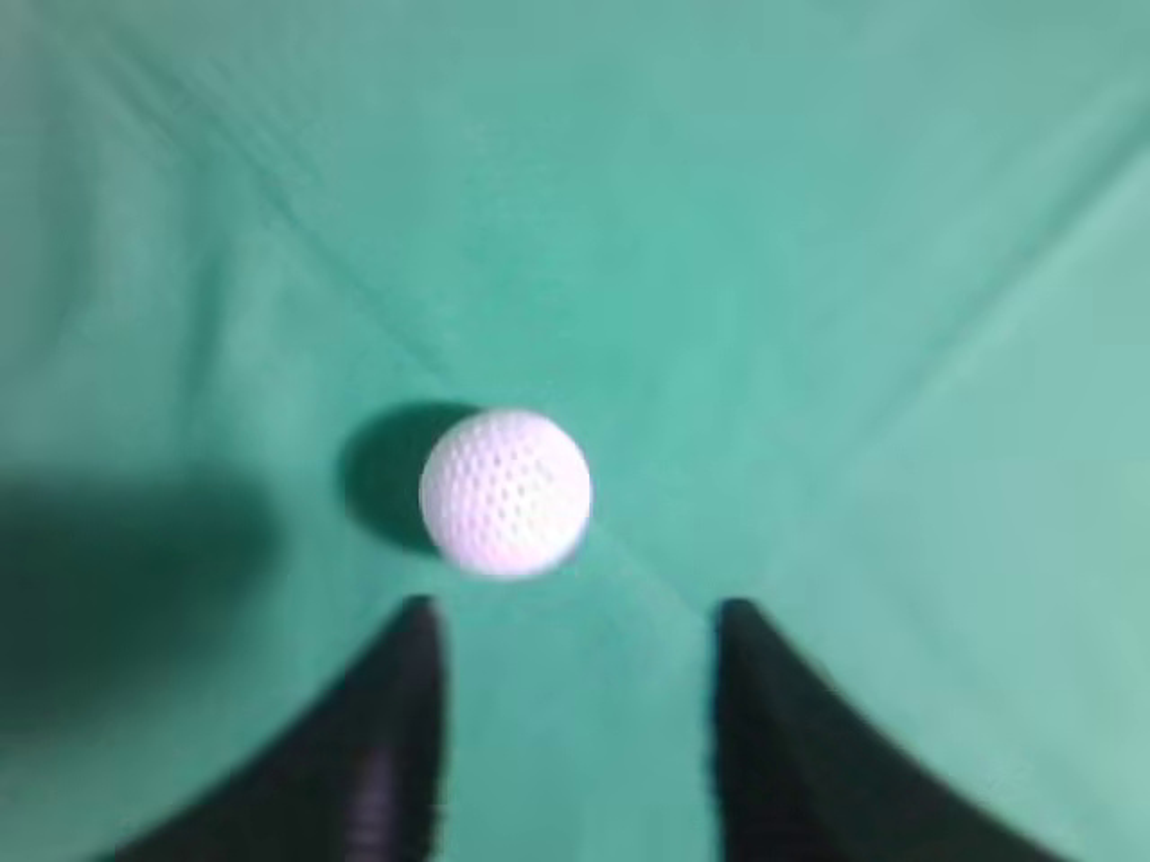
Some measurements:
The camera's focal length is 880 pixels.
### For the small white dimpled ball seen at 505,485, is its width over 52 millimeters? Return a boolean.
False

